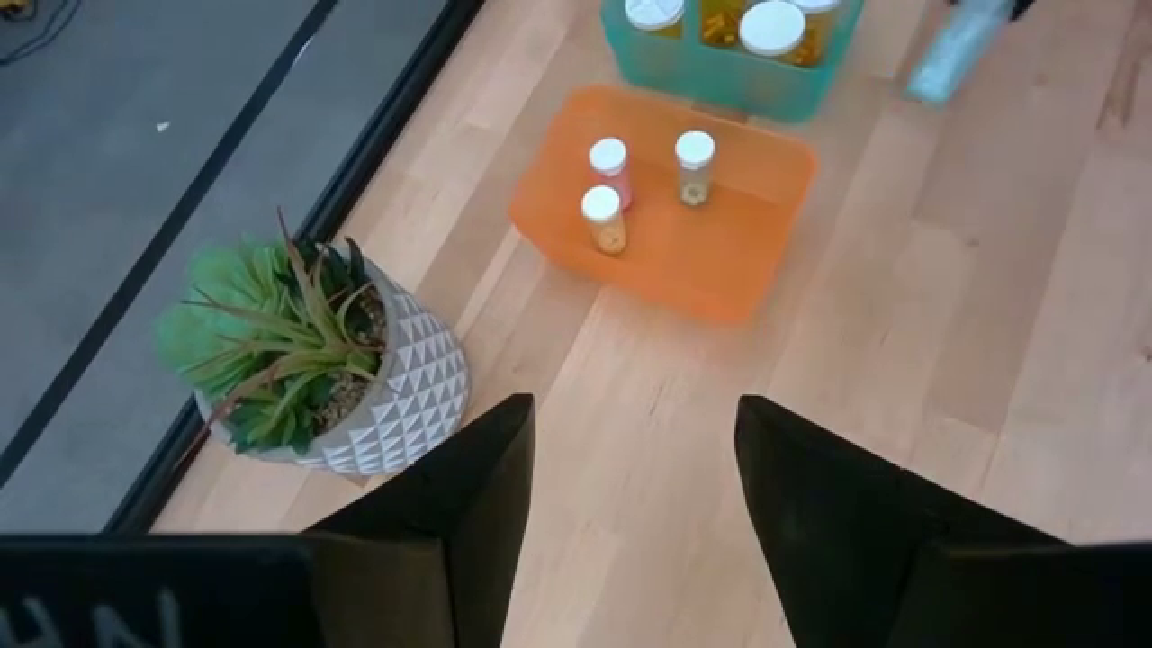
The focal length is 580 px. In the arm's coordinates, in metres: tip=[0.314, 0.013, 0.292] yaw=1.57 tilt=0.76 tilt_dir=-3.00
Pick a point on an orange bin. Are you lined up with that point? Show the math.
Orange bin: at (697, 261)
Going straight down, the gripper lands at: (660, 535)
Error right in the picture ≈ 0.038 m
Error up in the picture ≈ 0.196 m
Picture right, in the arm's axes = (cos(yaw), sin(yaw)) = (cos(1.57), sin(1.57)) = (0.001, 1.000)
Picture up, in the arm's axes = (-sin(yaw), cos(yaw)) = (-1.000, 0.001)
Move = error right · picture right + error up · picture up = 0.038 · (0.001, 1.000) + 0.196 · (-1.000, 0.001) = (-0.196, 0.038) m
Goal = tip + move = (0.314, 0.013) + (-0.196, 0.038) = (0.118, 0.051) m
Distance to move = √((-0.196)² + 0.038²) = 0.200 m
Lined up (within 0.02 m)? 0.200 ≥ 0.02, so no
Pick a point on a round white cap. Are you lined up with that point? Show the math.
Round white cap: at (609, 152)
Going straight down, the gripper lands at: (660, 535)
Error right in the picture ≈ -0.022 m
Error up in the picture ≈ 0.254 m
Picture right, in the arm's axes = (cos(yaw), sin(yaw)) = (cos(1.57), sin(1.57)) = (0.001, 1.000)
Picture up, in the arm's axes = (-sin(yaw), cos(yaw)) = (-1.000, 0.001)
Move = error right · picture right + error up · picture up = -0.022 · (0.001, 1.000) + 0.254 · (-1.000, 0.001) = (-0.254, -0.022) m
Goal = tip + move = (0.314, 0.013) + (-0.254, -0.022) = (0.060, -0.009) m
Distance to move = √((-0.254)² + (-0.022)²) = 0.255 m
Lined up (within 0.02 m)? 0.255 ≥ 0.02, so no
